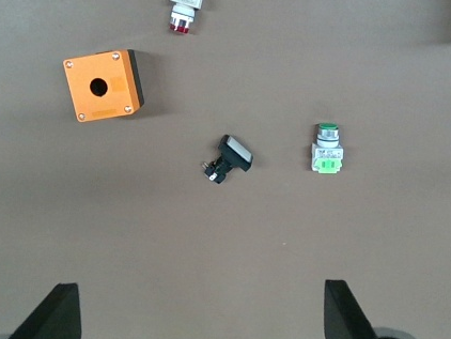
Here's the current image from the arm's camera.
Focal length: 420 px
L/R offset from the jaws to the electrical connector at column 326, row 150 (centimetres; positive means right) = 13.7
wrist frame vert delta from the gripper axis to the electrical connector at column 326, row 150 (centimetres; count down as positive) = -0.5
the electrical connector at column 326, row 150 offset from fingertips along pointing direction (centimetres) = 39.2
